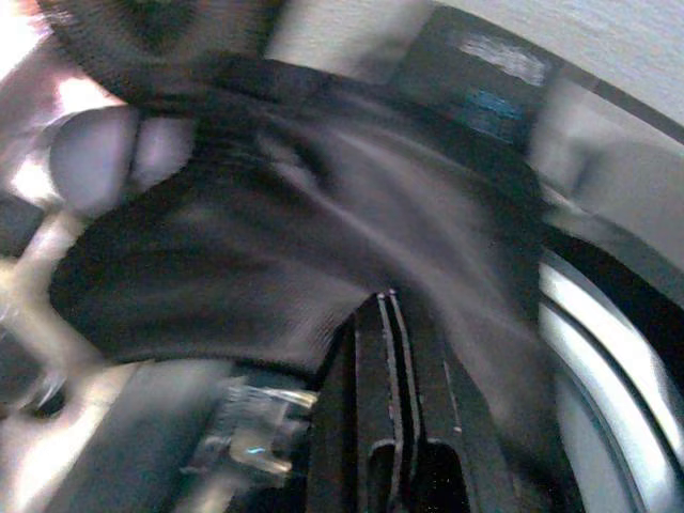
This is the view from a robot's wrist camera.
The depth at point x=187, y=234 is 11.9 cm.
The distance between the camera and the black garment at x=247, y=257 comes out to 11.5 cm.
The depth of point x=223, y=274 is 11.2 cm.
The direct distance between point x=267, y=261 and the black garment at x=247, y=257 works out to 0.6 cm.
The vector from point x=484, y=487 to point x=376, y=309 has a length of 3.9 cm.
